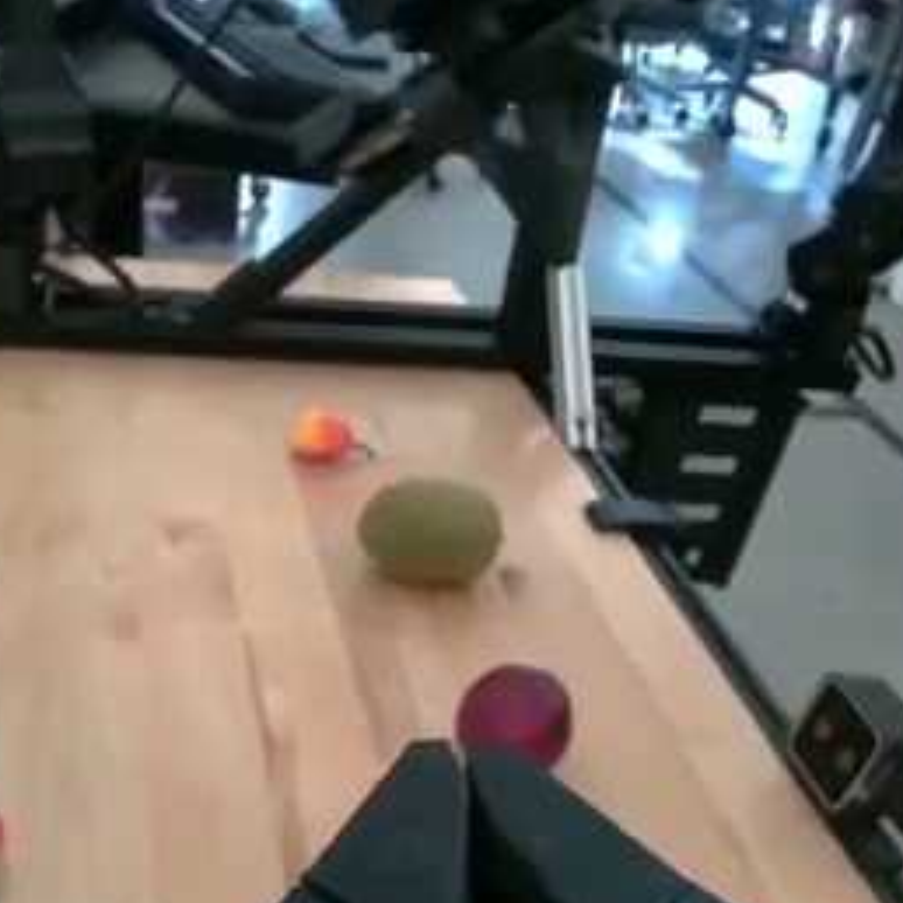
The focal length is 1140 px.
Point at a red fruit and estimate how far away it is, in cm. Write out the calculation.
Position in the image: (516, 712)
Edges: (464, 699), (573, 724)
Apparent size = √((573 - 464)² + (724 - 699)²) = 112 px
True size ≈ 4.4 cm
Distance from the camera = focal length · true size / apparent size = 1140 · 4.4 / 112 = 44.8 cm
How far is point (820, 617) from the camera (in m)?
2.122
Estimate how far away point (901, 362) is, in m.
3.324
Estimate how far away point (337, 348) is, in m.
0.788
